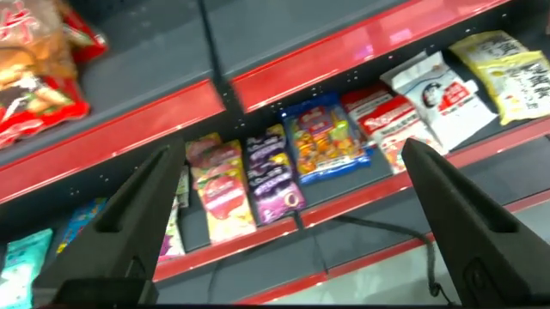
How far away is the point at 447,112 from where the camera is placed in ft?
2.086

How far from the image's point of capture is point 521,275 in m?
0.067

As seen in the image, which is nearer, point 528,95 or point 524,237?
point 524,237

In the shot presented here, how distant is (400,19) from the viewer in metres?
0.292

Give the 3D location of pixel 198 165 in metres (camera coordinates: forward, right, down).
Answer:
(0.789, -0.207, 0.011)

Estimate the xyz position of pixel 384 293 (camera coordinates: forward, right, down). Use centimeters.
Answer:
(92.6, 36.0, 42.8)

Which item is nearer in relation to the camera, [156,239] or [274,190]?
[156,239]

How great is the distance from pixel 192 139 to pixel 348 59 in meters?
0.572

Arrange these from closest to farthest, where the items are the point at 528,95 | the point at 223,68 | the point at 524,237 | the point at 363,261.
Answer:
the point at 524,237
the point at 223,68
the point at 528,95
the point at 363,261

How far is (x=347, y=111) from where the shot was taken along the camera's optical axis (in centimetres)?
73.7

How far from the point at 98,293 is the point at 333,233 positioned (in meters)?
0.976

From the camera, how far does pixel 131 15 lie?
1.612 ft

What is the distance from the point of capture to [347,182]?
646 millimetres

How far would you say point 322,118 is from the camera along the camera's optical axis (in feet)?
2.350

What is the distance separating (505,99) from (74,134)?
2.650ft

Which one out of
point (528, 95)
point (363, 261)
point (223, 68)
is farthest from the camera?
point (363, 261)

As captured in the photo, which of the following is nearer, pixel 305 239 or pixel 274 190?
pixel 274 190

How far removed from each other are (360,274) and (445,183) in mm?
974

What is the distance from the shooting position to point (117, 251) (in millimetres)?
72

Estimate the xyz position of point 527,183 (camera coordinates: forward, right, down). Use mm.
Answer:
(915, 816, 69)

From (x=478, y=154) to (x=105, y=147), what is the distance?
71.0 cm

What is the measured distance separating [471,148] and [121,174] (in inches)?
35.43

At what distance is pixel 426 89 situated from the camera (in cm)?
66.4
